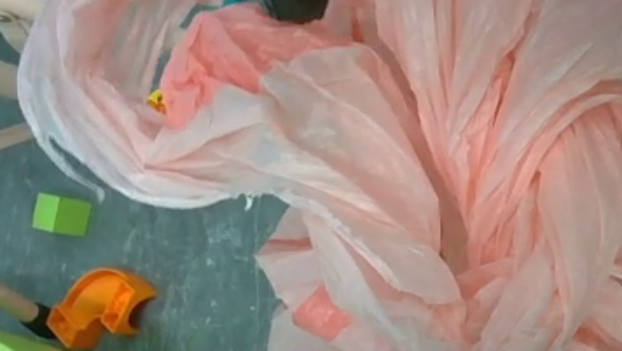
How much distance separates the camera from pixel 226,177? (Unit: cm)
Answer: 14.3 centimetres.
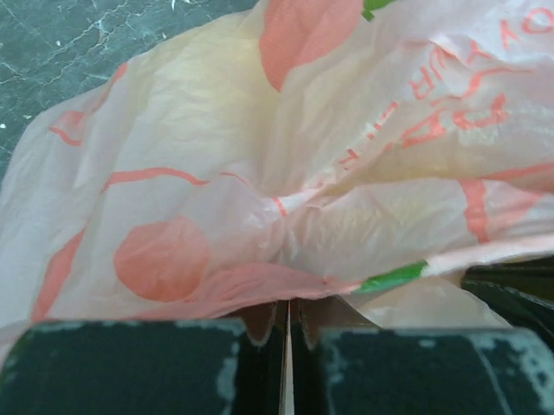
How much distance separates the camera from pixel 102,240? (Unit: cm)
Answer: 15.3 centimetres.
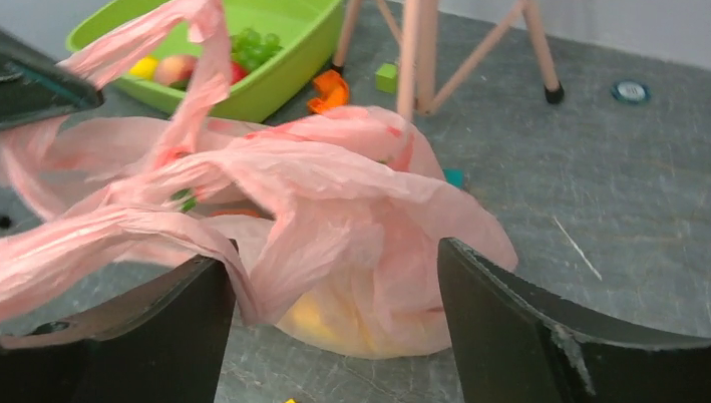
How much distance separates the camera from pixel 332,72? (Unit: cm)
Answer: 55.4 centimetres.
